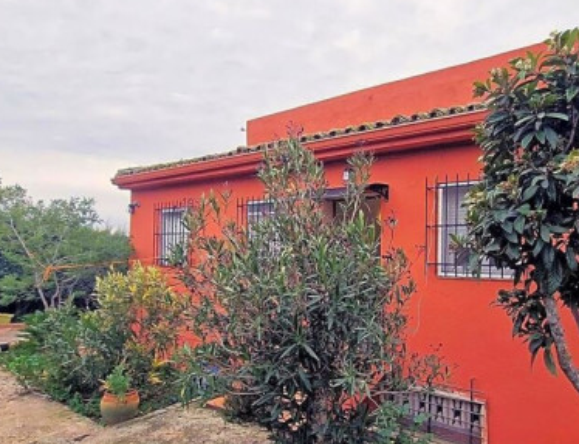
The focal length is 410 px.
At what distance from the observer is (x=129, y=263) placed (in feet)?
36.6

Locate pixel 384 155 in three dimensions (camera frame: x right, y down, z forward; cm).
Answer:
(142, -97, 587)

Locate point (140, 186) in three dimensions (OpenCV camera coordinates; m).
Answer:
(-3.41, -0.82, 10.50)

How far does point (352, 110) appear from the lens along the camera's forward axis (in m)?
8.78

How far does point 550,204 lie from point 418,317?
2.38 metres

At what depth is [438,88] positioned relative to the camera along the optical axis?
23.8 feet

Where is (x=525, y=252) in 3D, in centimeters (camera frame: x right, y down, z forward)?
(190, 25, 301)

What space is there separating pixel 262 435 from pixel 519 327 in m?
3.53

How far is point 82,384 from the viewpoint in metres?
7.82

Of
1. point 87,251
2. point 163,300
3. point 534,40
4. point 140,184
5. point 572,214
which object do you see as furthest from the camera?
point 87,251

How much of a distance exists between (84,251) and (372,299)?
1175 centimetres

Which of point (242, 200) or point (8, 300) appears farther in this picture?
point (8, 300)

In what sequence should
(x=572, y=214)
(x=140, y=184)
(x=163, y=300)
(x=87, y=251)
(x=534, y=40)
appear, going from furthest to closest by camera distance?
(x=87, y=251), (x=140, y=184), (x=163, y=300), (x=534, y=40), (x=572, y=214)

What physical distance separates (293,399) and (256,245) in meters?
1.28

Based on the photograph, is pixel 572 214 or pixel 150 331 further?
pixel 150 331

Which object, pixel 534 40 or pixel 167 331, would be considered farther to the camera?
pixel 167 331

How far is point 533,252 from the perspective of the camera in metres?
2.92

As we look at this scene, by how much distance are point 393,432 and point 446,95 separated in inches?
231

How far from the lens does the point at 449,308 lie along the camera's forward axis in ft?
16.6

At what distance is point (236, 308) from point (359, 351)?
1026 millimetres

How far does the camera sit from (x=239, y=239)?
12.0 ft

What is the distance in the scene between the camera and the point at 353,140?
6.04 metres

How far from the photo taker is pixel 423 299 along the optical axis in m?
5.30
